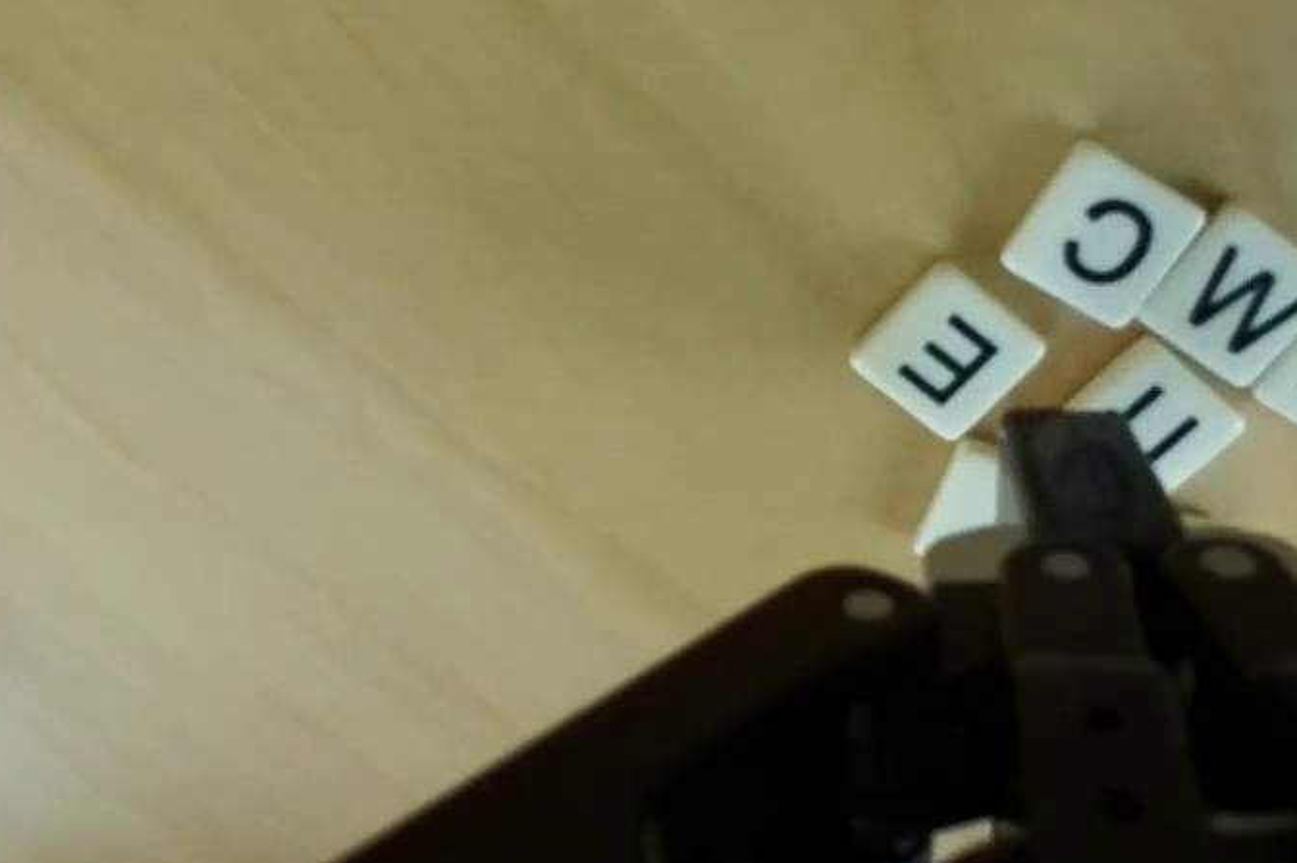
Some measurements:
the tile at (x=1105, y=232) width estimate = 1.9 centimetres
the tile at (x=1105, y=232) z distance from camera = 17.2 centimetres
